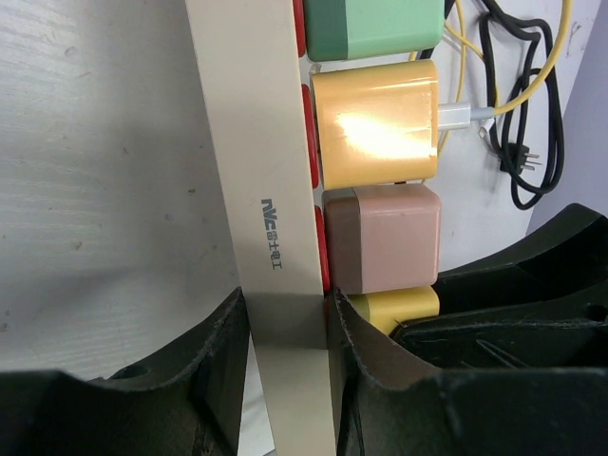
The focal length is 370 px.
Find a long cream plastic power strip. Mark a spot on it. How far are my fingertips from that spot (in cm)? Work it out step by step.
Where the fingertips would meet: pixel (289, 292), depth ≈ 14.8 cm
Long cream plastic power strip: pixel (241, 37), depth ≈ 10.2 cm
Ahead = object depth - fingertip depth = 10.2 - 14.8 = -4.6 cm
Right of the fingertips ≈ -1.1 cm
Down from the fingertips ≈ -7.8 cm
Total distance = sqrt(ahead^2 + right^2 + down^2) = sqrt((-4.6)^2 + (-1.1)^2 + (-7.8)^2) = 9.1 cm
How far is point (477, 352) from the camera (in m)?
0.15
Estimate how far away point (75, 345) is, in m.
0.15
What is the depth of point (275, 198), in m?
0.12
